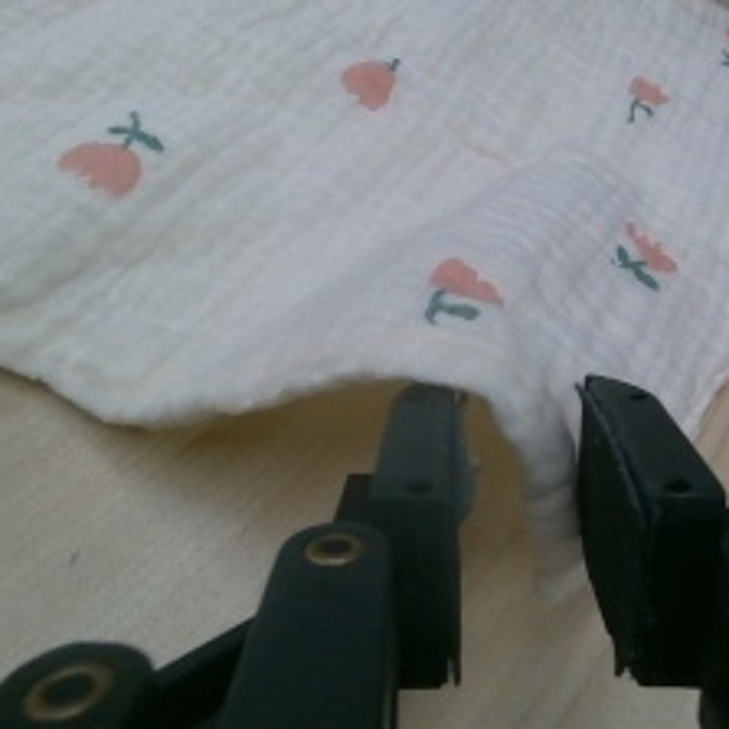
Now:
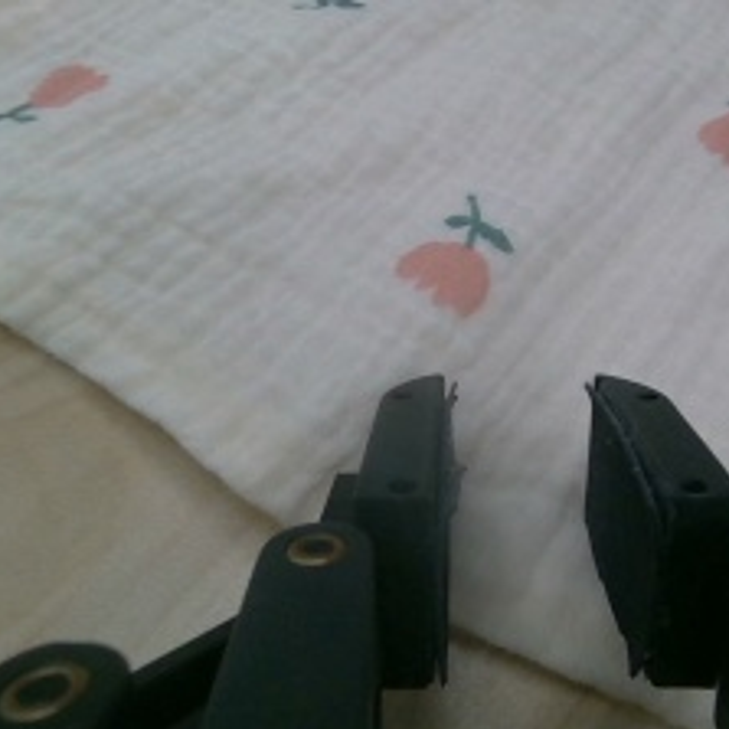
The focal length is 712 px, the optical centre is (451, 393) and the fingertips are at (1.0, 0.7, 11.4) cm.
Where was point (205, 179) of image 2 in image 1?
out of view
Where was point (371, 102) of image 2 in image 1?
[48, 33]
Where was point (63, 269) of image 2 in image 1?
out of view
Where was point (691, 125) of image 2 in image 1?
[335, 67]
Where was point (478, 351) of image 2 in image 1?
[130, 221]
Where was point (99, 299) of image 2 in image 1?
out of view
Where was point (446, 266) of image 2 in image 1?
[103, 160]
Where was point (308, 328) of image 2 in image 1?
out of view
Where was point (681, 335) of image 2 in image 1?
[303, 230]
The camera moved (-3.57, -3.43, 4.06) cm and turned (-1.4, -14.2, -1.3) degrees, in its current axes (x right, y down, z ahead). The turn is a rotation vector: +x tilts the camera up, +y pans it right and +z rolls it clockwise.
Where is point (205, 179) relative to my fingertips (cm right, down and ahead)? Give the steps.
In image 1: out of view, so can't triangulate
Estimated depth ≈ 14.3 cm
Right of the camera = (x − centre x) × depth / focal length = (205 − 451) × 14.3 / 712 = -4.9 cm
Down from the camera = (y − centre y) × depth / focal length = (179 − 393) × 14.3 / 712 = -4.3 cm
Offset = (right, down, depth) − fingertips = (-4.9, -4.3, 14.3) − (1.0, 0.7, 11.4) = (-5.9, -5.0, 2.9) cm
Would the fingertips close on that exact spot? no
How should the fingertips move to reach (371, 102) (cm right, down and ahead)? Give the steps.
In image 1: (48, 33)
Lens distortion: small
With the camera's turn undone = (48, 33) rotated by (1.4, 14.2, 1.3) degrees = (260, 41)
Shift in x = 260 − 371 = -111 px
Pixels from centre = 260 − 451 = -191 px
Depth = (focal length × move right − pixels from centre × move ahead) / shift = (712 × (-3.57) − (-191) × 4.06) / (-111) = (-2541.84 − (-775.46)) / (-111) = -1766.38 / (-111) = 15.9 cm
Right of the camera = (x − centre x) × depth / focal length = (371 − 451) × 15.9 / 712 = -1.8 cm
Down from the camera = (y − centre y) × depth / focal length = (102 − 393) × 15.9 / 712 = -6.5 cm
Offset = (right, down, depth) − fingertips = (-1.8, -6.5, 15.9) − (1.0, 0.7, 11.4) = (-2.8, -7.2, 4.5) cm
Would the fingertips close on that exact spot? no
